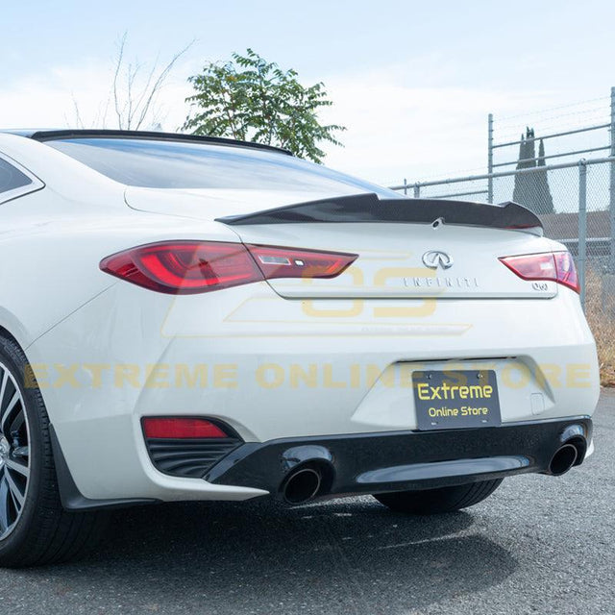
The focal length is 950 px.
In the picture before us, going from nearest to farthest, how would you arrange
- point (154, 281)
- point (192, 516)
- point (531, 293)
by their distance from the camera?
point (154, 281) → point (531, 293) → point (192, 516)

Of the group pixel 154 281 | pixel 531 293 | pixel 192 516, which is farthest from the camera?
pixel 192 516

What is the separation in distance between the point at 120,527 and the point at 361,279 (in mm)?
1464

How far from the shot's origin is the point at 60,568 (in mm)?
3037

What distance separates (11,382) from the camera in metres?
3.04

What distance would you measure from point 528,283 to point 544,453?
56cm

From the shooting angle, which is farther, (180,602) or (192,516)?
(192,516)

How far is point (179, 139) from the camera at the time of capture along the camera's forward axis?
4.05 meters

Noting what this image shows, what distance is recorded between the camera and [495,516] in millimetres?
3830

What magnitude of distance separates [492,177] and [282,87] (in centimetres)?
571

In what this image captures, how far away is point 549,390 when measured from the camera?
306 cm

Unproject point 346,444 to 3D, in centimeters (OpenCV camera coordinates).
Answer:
(11, 39, 271)

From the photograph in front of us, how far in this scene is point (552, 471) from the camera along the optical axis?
3.18 m

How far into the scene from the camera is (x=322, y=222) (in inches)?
111

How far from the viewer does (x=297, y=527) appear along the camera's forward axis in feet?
11.9

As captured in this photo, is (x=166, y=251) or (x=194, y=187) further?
(x=194, y=187)

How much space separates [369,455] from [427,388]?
266 millimetres

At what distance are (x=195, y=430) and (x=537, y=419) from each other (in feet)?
3.69

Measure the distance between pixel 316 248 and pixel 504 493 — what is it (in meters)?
1.98

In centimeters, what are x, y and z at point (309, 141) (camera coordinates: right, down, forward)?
(4, -274, 1566)

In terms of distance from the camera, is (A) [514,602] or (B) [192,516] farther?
(B) [192,516]

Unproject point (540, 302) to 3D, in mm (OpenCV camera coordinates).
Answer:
(775, -18, 3146)

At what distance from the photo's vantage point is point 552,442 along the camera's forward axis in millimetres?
3088
